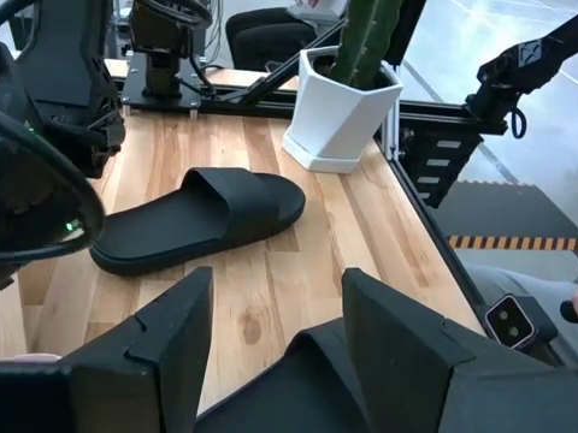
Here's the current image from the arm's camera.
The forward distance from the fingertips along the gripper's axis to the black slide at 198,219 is 0.316 m.
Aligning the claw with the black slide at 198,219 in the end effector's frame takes 0.068 m left and 0.094 m down.
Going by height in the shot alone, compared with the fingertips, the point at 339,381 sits lower.
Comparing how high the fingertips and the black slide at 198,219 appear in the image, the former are lower.
